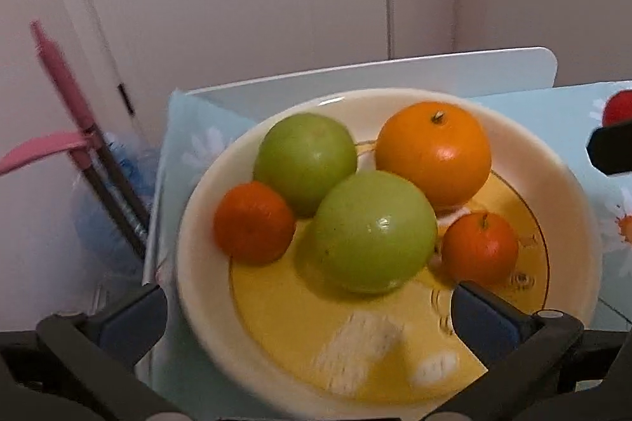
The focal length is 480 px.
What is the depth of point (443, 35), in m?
1.287
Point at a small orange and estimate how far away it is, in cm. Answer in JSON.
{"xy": [253, 221], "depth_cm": 22.5}
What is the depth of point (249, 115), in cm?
31.3
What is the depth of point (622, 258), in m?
0.223
